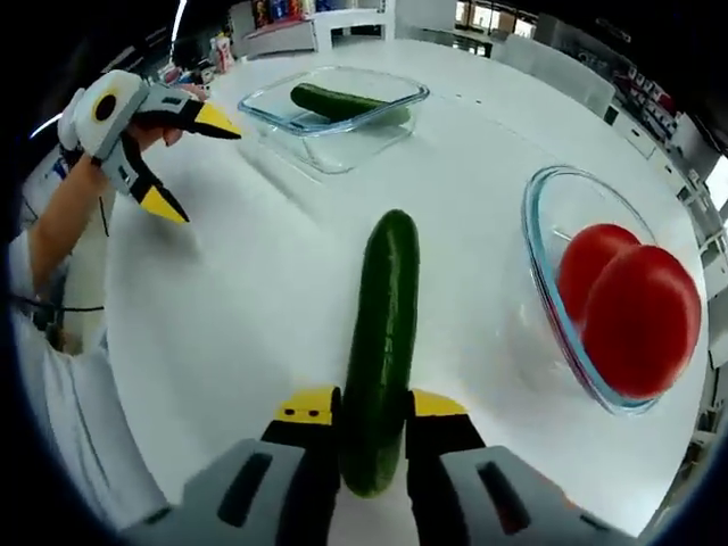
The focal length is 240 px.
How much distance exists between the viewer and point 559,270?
147 mm

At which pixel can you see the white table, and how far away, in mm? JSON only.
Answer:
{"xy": [262, 296], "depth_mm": 150}

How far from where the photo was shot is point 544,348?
0.128 meters

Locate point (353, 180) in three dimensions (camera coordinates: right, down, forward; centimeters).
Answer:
(-2.1, -8.0, 19.7)

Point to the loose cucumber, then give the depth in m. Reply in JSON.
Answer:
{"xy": [381, 341], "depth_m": 0.105}

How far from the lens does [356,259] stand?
6.31 inches

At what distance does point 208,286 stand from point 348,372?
0.434ft

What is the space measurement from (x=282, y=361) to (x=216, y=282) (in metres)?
0.084

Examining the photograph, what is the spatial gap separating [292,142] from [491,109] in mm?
299

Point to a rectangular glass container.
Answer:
(336, 114)

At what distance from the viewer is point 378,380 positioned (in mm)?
97

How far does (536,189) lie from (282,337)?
0.172 metres

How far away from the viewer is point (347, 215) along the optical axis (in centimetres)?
17.8

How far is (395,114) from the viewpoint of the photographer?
0.205 metres

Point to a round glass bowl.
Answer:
[546, 284]

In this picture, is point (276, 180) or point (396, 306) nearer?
point (396, 306)

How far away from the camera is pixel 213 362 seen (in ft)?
0.419

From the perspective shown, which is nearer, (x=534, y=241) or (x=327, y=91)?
(x=534, y=241)

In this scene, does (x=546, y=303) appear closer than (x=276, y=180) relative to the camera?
Yes

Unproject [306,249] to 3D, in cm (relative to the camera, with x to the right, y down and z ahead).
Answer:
(-5.1, -1.7, 16.5)

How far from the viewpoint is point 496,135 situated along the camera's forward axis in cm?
23.9
